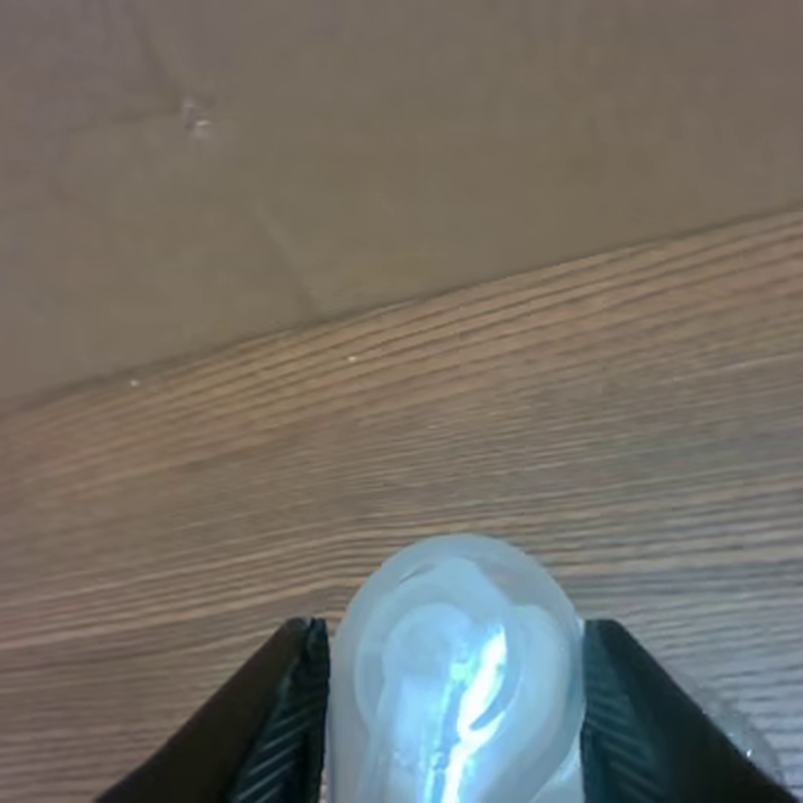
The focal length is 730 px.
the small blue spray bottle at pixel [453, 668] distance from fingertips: 0.1 inches
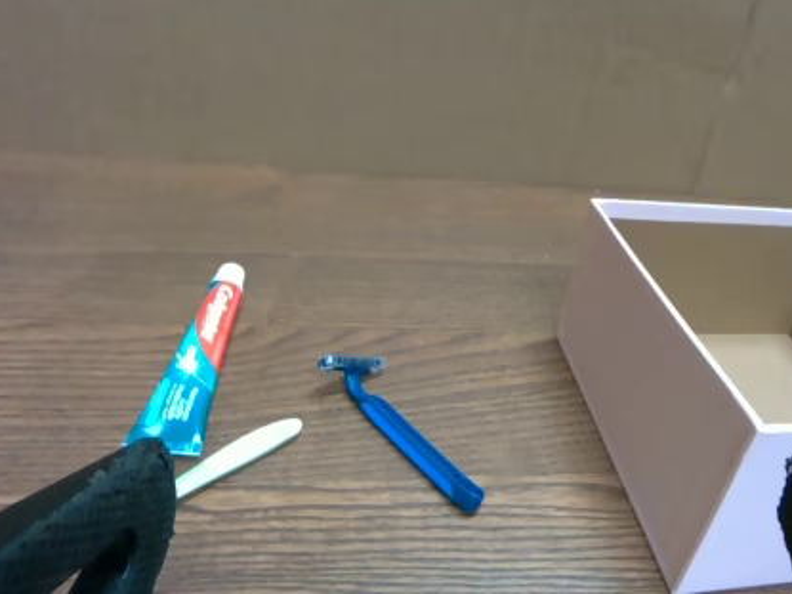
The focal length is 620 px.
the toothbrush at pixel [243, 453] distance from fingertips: 9.2 inches
